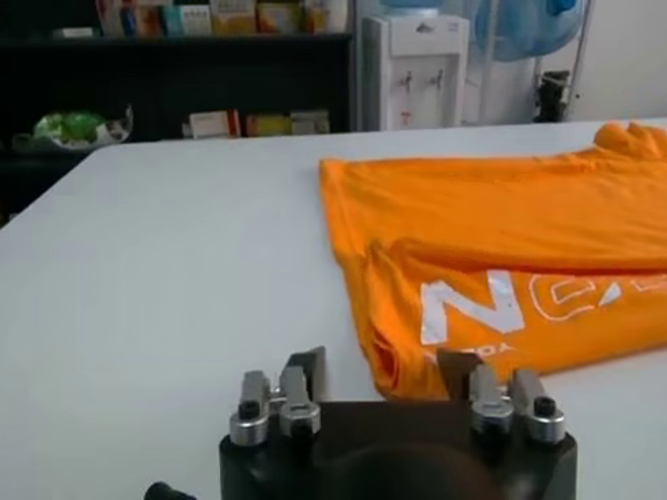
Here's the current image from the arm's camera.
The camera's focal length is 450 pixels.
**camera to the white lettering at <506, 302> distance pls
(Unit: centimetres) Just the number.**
27.0

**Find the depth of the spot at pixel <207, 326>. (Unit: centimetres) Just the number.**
26.8

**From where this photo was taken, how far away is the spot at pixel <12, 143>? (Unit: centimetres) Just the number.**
160.6

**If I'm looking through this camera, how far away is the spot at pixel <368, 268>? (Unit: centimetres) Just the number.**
29.3

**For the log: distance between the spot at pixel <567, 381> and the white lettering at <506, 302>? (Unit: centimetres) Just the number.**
6.4

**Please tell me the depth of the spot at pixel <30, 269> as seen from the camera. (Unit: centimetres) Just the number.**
33.4

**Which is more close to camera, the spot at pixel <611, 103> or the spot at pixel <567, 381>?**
spot at pixel <567, 381>

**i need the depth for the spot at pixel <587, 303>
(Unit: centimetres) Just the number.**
26.1

